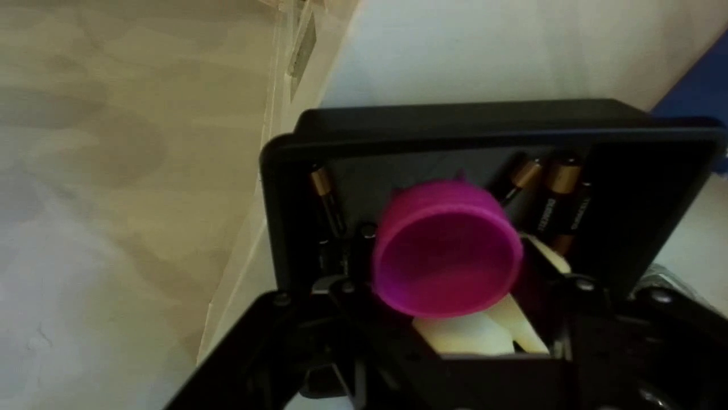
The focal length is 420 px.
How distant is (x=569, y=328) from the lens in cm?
9.7

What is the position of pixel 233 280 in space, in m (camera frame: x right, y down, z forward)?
(-0.079, 0.043, 0.246)

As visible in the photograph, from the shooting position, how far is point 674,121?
0.152 metres

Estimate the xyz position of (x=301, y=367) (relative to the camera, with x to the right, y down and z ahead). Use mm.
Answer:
(-18, 44, 116)

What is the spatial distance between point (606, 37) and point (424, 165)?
0.300ft

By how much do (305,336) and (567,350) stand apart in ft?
0.213

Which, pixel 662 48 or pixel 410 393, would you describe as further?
pixel 662 48

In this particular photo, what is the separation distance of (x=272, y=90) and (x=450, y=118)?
0.454 meters

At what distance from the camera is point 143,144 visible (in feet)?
1.393

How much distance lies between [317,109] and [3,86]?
39.9 centimetres

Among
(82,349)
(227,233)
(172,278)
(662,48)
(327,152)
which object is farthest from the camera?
(227,233)

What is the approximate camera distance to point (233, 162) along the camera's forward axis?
471mm

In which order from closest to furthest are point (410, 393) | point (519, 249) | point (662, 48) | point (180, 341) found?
1. point (410, 393)
2. point (519, 249)
3. point (662, 48)
4. point (180, 341)

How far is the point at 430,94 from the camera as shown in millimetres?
172

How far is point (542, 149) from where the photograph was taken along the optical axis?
0.205 meters

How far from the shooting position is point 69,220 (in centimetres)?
32.8

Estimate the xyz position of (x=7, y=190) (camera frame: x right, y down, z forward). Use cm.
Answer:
(-27.4, -1.3, 31.9)

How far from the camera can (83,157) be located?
14.81 inches

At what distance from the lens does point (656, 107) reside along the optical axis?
197mm

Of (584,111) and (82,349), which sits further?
(82,349)

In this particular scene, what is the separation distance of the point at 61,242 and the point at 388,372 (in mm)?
327

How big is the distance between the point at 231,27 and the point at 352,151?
68.8cm

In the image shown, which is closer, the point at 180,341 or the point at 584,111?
the point at 584,111
